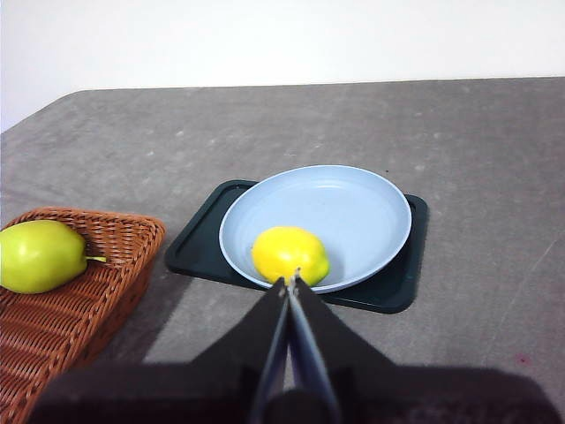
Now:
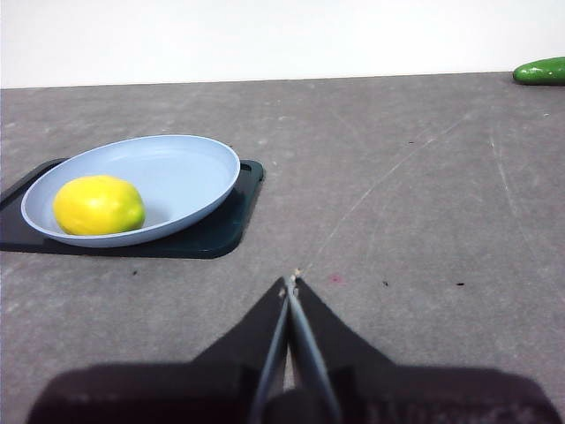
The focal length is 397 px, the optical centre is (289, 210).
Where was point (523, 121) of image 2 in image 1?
out of view
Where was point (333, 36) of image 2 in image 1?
[496, 34]
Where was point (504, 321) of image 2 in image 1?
out of view
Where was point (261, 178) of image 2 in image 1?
[426, 219]
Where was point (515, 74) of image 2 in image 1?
out of view
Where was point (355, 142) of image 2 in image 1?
[527, 175]
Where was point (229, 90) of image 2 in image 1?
[375, 94]
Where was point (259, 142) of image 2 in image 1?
[417, 168]
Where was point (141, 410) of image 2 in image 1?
on the gripper
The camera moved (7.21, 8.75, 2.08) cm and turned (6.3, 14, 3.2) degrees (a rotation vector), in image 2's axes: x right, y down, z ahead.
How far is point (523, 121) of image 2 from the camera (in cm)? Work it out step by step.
Same point in image 1: out of view, so can't triangulate
Depth by eye ≈ 52.5 cm
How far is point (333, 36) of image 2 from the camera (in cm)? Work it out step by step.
Same point in image 1: (496, 34)
Lens distortion: small
Without the rotation = (496, 34) rotated by (-6.3, -14, -3.2) degrees = (372, 89)
Disparity in y = 89 − 36 = 53 px
Pixels from centre = 89 − 210 = -121 px
Depth = (focal length × move down − pixels from centre × move ahead) ÷ disparity = (397 × 8.75 − (-121) × 2.08) ÷ 53 = (3473.75 − (-251.68)) ÷ 53 = 3725.43 ÷ 53 = 70.3 cm
